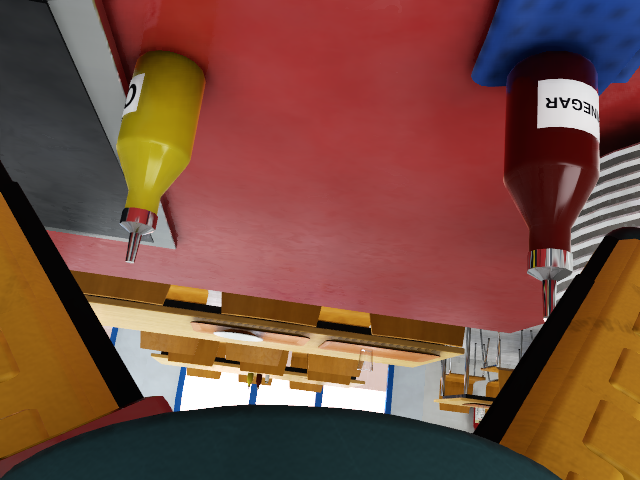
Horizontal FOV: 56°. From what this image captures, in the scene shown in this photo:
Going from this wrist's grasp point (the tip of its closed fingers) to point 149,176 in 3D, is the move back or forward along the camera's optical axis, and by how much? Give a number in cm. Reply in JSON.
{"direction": "forward", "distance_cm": 29.2}

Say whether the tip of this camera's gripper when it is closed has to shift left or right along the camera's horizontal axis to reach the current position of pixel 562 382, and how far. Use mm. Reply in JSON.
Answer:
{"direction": "right", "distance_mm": 36}

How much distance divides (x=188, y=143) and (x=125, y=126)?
0.04m

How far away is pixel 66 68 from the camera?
0.44 metres

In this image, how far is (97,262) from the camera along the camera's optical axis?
1.12 m

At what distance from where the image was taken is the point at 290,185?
0.64 meters

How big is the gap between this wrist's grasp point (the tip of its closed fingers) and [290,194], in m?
0.55

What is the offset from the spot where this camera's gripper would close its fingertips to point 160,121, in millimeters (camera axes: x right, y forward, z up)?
(-105, 292, 80)

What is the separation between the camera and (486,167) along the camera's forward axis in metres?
0.55

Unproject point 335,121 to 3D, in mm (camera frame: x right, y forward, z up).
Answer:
(13, 497, 98)

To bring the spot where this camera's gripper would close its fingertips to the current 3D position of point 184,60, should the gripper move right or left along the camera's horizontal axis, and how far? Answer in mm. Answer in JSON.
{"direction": "left", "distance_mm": 93}

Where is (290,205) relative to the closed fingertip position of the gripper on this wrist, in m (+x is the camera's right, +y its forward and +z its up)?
(-0.031, 0.584, 0.039)

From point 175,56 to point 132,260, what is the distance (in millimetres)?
147

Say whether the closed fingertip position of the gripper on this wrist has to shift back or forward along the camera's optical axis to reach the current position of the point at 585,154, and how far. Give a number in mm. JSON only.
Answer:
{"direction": "forward", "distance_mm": 207}

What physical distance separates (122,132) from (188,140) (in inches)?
1.76

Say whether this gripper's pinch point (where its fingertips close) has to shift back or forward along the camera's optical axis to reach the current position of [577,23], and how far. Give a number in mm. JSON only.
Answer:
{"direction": "forward", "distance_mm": 215}

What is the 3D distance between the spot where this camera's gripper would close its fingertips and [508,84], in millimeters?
287

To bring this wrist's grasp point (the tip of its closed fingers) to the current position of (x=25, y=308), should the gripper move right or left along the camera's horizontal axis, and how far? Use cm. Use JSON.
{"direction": "left", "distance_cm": 3.0}

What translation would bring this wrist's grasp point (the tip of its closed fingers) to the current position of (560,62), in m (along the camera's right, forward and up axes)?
(0.139, 0.222, 0.099)

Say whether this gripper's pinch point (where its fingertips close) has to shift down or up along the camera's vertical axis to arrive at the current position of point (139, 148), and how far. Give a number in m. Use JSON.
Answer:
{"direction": "up", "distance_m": 0.061}
